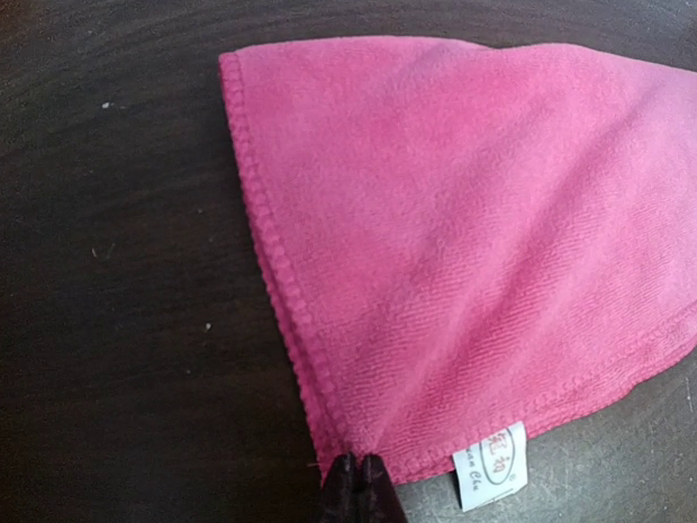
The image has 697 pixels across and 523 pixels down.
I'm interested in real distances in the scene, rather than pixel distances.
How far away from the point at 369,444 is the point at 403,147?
89mm

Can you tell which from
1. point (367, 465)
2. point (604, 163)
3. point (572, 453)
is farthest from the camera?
point (604, 163)

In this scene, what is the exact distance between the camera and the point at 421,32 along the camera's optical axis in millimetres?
135

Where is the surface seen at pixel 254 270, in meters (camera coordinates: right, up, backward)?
(-0.027, -0.002, -0.105)

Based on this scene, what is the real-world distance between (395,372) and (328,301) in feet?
0.087

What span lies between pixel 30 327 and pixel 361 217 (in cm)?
11.2

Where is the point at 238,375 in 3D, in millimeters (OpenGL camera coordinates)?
(-30, -31, -98)

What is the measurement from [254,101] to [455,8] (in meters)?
0.106

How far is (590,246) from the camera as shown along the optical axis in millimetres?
114

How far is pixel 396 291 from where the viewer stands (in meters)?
0.104

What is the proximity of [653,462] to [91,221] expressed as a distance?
231 millimetres

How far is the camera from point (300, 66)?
0.120 m

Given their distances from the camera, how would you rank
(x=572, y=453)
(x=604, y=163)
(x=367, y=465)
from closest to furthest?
(x=367, y=465) < (x=572, y=453) < (x=604, y=163)

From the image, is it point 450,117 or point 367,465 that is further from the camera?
point 450,117

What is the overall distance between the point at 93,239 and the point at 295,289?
0.067 m

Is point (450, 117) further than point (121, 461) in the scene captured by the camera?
Yes

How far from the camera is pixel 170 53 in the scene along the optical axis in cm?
11.9

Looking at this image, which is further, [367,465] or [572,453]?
[572,453]

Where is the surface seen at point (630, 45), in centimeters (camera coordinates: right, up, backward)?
(17.4, 13.7, -16.5)

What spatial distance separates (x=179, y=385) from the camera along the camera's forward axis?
0.094m

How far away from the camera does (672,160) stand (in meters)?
0.138

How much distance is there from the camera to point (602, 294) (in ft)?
0.376

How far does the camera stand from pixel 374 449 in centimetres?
9.4
